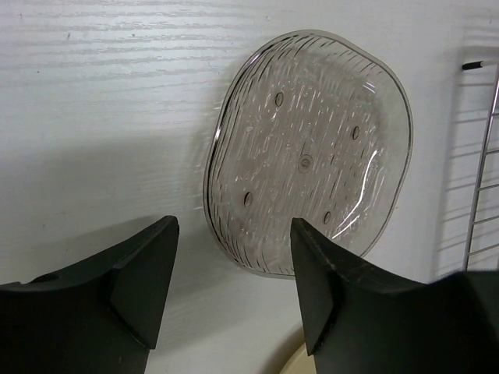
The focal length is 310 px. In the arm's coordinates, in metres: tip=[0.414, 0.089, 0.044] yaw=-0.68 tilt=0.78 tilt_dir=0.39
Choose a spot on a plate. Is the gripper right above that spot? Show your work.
Plate: at (308, 153)
Where the gripper would land: (211, 208)
Error right in the picture: about 0.068 m
Error up in the picture: about 0.029 m
Picture right, in the arm's axes = (cos(yaw), sin(yaw)) = (cos(-0.68), sin(-0.68)) = (0.778, -0.629)
Picture up, in the arm's axes = (-sin(yaw), cos(yaw)) = (0.629, 0.778)
Move = error right * picture right + error up * picture up = 0.068 * (0.778, -0.629) + 0.029 * (0.629, 0.778) = (0.071, -0.020) m
New position = tip + move = (0.414, 0.089) + (0.071, -0.020) = (0.485, 0.069) m
Distance to move = sqrt(0.071^2 + (-0.020)^2) = 0.074 m
Lined up (within 0.02 m)? 0.074 >= 0.02, so no
